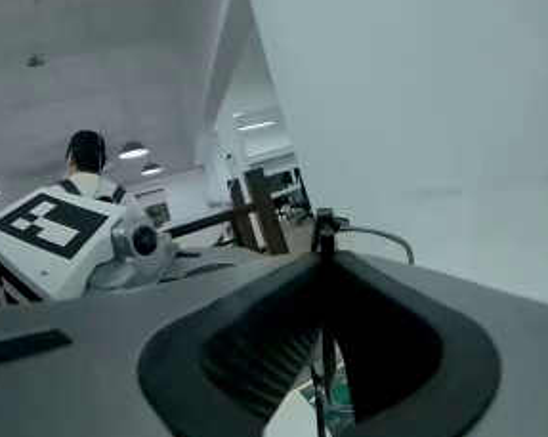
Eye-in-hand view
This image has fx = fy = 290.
Range to the spot at pixel column 252, row 67 in mm? A rough figure will do.
Answer: About 4026 mm.
which one is more distant the spot at pixel column 264, row 41 or the spot at pixel column 159, row 245
Answer: Looks like the spot at pixel column 264, row 41.
how far between the spot at pixel column 508, row 266 and the spot at pixel column 159, row 245
Give it in mm. A rough figure will do.
Answer: 588 mm or so.
Please compute the straight-line distance between the spot at pixel column 323, row 161 and the spot at pixel column 252, row 67. Give it in mm. A rough figure will do.
Answer: About 3689 mm apart.
camera to the spot at pixel column 508, row 266 longer than camera to the spot at pixel column 522, row 180? (yes/no)
Answer: Yes
camera to the spot at pixel column 482, row 56 distance pls
Give it in mm. A rough figure will do.
Answer: Close to 339 mm.
What distance is there between the spot at pixel column 264, row 41 and the spot at pixel column 522, row 180 in mm? A rough figure will do.
Answer: Around 1162 mm.
